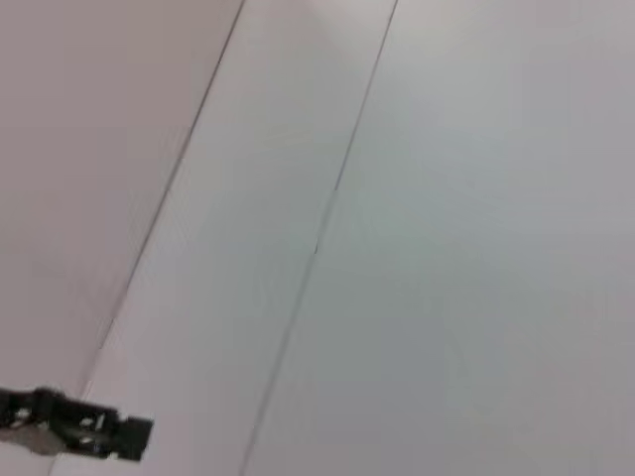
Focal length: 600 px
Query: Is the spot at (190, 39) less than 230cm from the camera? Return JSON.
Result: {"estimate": true}
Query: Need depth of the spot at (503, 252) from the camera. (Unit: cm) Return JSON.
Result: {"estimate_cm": 50}
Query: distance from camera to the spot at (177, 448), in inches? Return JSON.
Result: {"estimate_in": 28}
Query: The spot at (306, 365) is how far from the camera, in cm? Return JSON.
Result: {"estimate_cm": 62}
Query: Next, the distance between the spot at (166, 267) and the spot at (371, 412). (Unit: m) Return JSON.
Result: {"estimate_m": 0.48}
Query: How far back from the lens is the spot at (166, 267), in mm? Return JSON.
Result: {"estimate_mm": 907}
